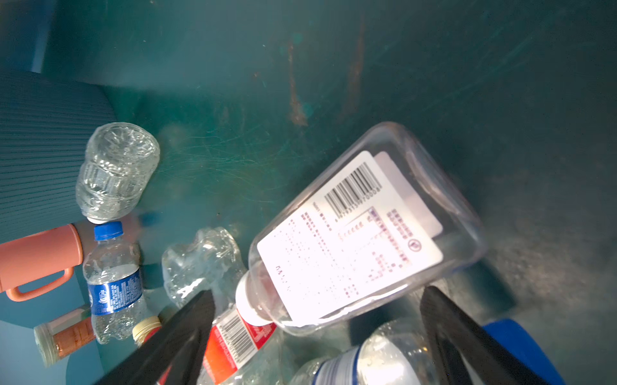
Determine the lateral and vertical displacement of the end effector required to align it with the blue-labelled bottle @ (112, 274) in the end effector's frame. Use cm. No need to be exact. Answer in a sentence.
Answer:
The gripper should go 27 cm left and 16 cm down.
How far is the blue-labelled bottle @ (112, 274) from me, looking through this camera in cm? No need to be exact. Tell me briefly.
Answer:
Roughly 30 cm from the viewpoint.
